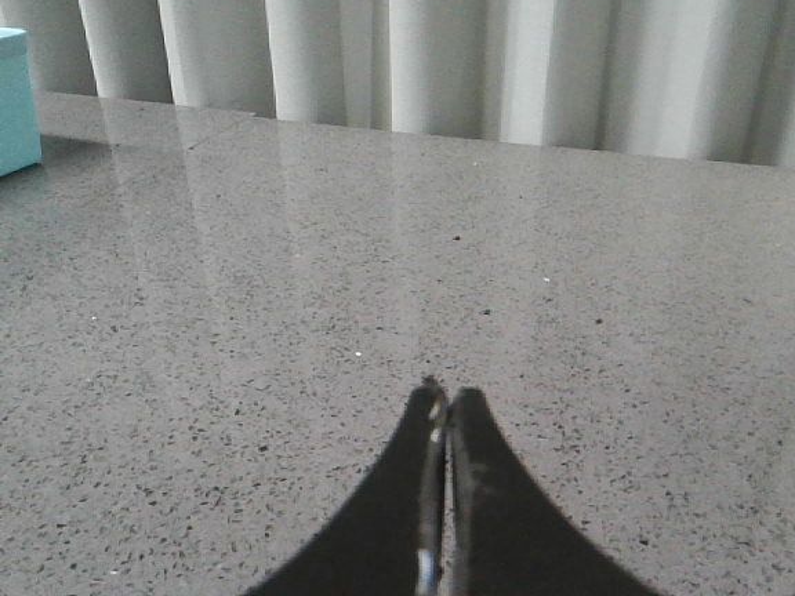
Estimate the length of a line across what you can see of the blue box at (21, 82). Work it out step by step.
Real size ≈ 10.7 cm
Edge pixels: (21, 28), (21, 169)
Apparent size = 169 - 28 = 141 px
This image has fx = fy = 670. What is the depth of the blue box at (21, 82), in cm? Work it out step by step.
Depth = focal length × real size / apparent size = 670 × 10.7 / 141 = 50.8 cm
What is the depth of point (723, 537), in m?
0.24
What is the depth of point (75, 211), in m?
0.48
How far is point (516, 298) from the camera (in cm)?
38.3
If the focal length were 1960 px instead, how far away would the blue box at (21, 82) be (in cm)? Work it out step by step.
Depth = focal length × real size / apparent size = 1960 × 10.7 / 141 = 148.7 cm
